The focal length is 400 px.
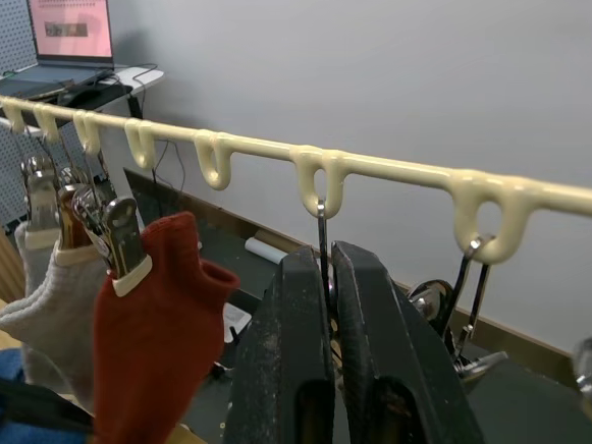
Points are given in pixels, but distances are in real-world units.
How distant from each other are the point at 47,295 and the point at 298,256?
0.624 ft

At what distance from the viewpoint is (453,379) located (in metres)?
0.062

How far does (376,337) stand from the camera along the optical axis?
0.065m

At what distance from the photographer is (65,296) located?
22.1 centimetres

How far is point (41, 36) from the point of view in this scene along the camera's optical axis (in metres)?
1.199

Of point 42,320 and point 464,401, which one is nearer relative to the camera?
point 464,401

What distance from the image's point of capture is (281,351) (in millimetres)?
64

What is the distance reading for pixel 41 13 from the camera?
3.860 feet

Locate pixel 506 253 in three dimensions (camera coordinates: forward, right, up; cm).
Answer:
(10.9, 5.8, -0.8)

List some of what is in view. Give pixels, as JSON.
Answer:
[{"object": "clip", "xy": [322, 238]}]

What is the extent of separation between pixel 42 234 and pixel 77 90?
94.9cm

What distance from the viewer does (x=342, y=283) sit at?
0.083 m

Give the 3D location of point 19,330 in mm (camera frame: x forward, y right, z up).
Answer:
(224, -158, -62)

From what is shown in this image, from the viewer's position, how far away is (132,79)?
1073mm
